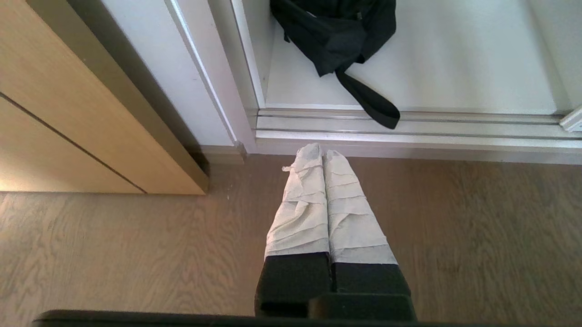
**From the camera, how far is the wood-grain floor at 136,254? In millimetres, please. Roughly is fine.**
693 mm

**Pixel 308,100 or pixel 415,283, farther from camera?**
pixel 308,100

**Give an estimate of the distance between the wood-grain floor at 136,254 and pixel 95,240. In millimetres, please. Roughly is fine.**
116 mm

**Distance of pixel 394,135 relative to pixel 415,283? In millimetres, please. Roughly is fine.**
348 mm

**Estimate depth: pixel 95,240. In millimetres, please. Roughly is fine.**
711 mm

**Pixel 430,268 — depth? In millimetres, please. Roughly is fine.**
661 mm

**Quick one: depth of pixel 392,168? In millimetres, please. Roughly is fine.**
774 mm

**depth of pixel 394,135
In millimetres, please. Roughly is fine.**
732 mm

